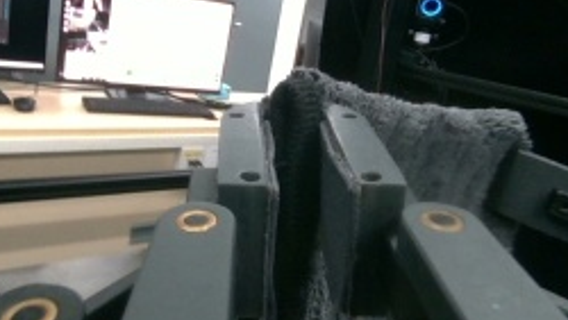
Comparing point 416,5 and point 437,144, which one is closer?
point 437,144

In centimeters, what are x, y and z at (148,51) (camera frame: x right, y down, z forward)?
(-48.8, -39.3, 171.5)

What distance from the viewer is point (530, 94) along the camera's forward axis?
122.7 cm

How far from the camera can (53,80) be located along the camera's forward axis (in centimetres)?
172.5

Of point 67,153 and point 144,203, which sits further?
point 144,203

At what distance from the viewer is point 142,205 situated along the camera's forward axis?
153.2 centimetres

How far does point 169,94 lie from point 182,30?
0.249 meters

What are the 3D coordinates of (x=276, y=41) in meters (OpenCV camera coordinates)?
(-0.101, -1.407, 5.779)

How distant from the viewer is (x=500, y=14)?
1312 mm

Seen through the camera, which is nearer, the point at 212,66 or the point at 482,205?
the point at 482,205

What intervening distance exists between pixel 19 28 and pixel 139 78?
433 mm

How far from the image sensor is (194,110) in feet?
5.620

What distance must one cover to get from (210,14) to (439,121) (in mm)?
1715

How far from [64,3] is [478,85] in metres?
1.274

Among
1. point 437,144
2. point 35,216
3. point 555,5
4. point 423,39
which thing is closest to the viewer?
point 437,144

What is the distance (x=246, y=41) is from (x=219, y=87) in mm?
3740

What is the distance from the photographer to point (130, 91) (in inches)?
69.81

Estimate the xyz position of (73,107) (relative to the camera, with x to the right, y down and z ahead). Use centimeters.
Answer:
(-65.8, -16.3, 148.0)

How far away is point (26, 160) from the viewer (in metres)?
1.226

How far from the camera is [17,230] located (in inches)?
51.83

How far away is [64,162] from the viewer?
4.239ft

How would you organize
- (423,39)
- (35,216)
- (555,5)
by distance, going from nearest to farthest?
(555,5), (35,216), (423,39)

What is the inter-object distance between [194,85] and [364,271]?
6.030 feet
